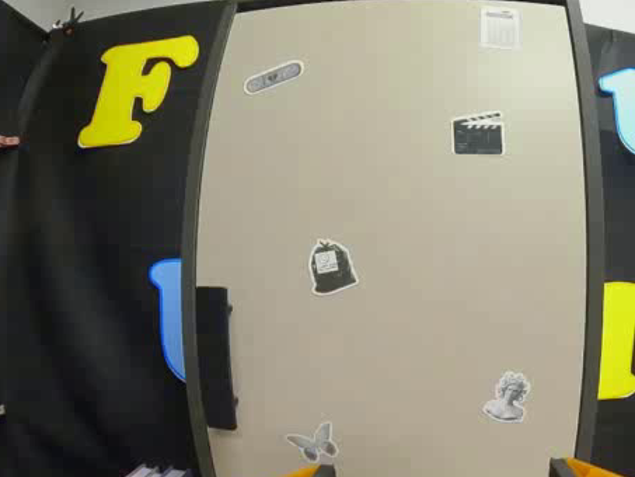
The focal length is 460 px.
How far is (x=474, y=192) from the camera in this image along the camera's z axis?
373 mm

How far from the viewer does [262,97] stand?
1.412 ft

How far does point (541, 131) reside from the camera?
36.4 centimetres

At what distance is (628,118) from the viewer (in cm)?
84.8

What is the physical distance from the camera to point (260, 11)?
0.447m

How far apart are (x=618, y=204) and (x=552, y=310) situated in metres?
0.703

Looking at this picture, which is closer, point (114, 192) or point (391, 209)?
point (391, 209)

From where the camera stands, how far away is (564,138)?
0.358m

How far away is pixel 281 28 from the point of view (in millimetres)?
437

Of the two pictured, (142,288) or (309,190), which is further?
(142,288)

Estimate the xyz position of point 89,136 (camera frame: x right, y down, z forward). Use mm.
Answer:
(-559, -276, 976)

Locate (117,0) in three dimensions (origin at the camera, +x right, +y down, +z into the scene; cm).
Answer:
(-63.1, -76.3, 105.1)

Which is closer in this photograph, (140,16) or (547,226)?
(547,226)

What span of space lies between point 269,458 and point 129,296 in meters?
0.636

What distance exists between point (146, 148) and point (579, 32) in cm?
86.4

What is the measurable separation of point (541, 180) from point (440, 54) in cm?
16.9

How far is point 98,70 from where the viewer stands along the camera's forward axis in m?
0.995

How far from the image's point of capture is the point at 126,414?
0.875 metres

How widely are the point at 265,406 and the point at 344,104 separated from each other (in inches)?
12.75

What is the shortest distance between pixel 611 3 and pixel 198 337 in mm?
1417

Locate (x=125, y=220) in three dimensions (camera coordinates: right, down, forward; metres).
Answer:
(-0.422, -0.049, 0.941)
